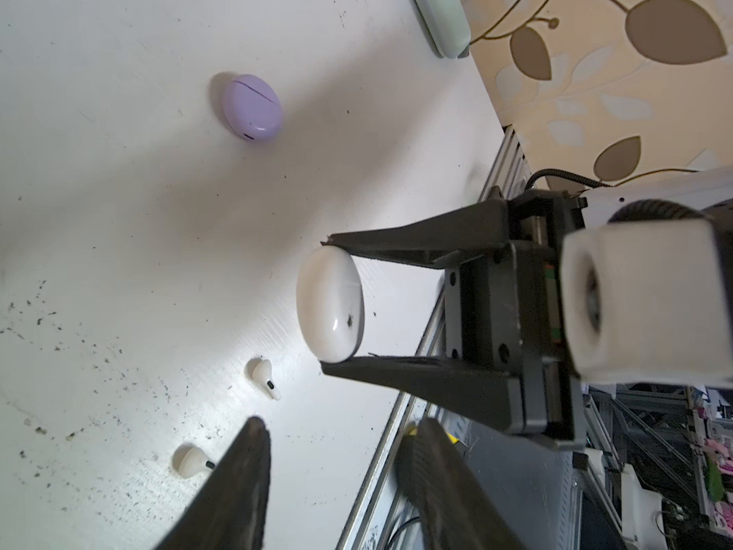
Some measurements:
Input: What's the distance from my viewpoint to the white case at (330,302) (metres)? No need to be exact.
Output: 0.14 metres
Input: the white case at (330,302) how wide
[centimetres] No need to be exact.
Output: 3 centimetres
